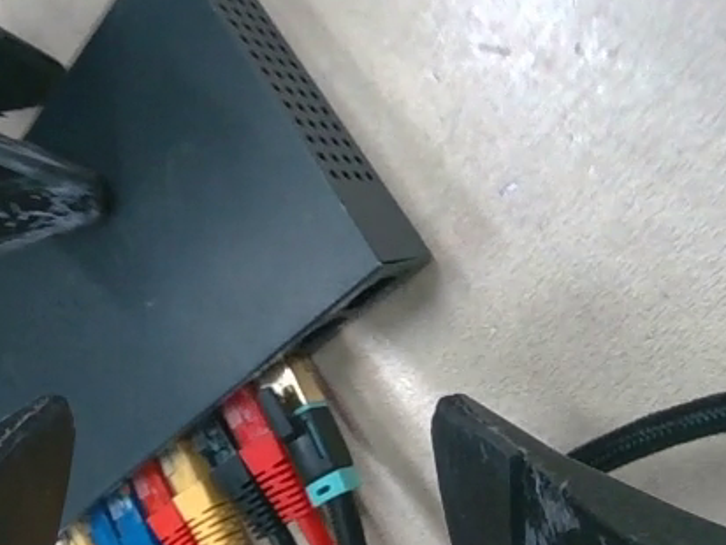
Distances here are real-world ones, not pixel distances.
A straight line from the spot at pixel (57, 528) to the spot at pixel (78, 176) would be 4 in long.
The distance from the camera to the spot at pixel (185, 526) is 8 in.
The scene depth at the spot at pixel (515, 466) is 4 in.
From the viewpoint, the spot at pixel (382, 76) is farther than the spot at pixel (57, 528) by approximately 2 in.
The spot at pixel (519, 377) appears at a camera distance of 7 in.
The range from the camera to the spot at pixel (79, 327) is 8 in.
